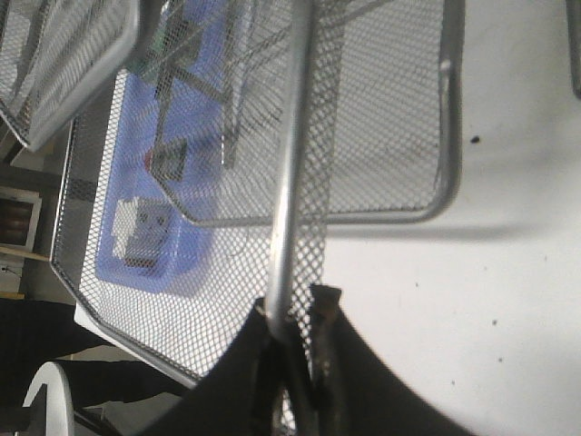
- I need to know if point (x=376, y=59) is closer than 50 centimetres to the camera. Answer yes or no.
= Yes
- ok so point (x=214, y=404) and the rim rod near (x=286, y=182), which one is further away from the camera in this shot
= rim rod near (x=286, y=182)
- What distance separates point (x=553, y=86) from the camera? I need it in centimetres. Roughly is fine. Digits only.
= 18
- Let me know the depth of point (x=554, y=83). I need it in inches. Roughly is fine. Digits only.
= 7
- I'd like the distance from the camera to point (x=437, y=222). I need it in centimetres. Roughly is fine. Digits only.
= 21
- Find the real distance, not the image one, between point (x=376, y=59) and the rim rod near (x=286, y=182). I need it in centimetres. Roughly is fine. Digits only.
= 19
